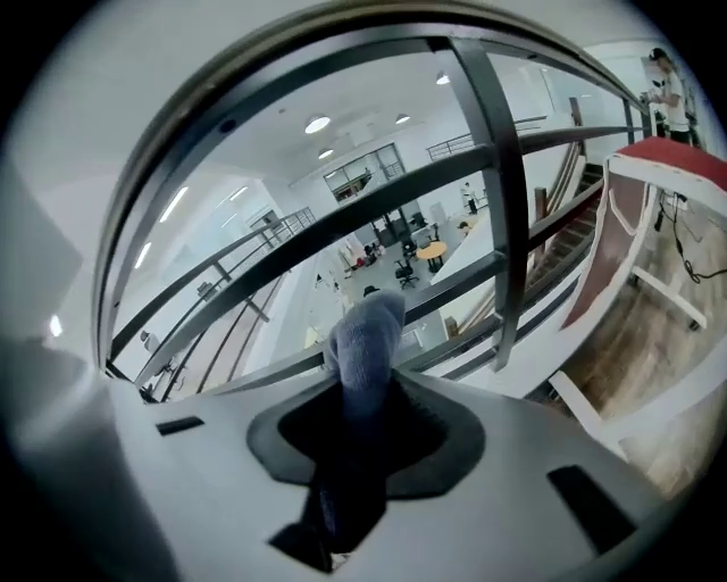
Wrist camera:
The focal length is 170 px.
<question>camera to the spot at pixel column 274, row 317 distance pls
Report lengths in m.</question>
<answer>1.909 metres</answer>
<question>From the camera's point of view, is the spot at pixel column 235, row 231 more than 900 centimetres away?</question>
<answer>no</answer>
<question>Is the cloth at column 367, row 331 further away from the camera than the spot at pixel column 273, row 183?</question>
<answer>no</answer>
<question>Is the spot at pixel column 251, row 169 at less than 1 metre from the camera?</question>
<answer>no</answer>
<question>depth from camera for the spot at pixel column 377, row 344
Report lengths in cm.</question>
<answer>10.6 centimetres</answer>
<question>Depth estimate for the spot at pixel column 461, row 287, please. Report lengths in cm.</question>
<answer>35.2 centimetres</answer>
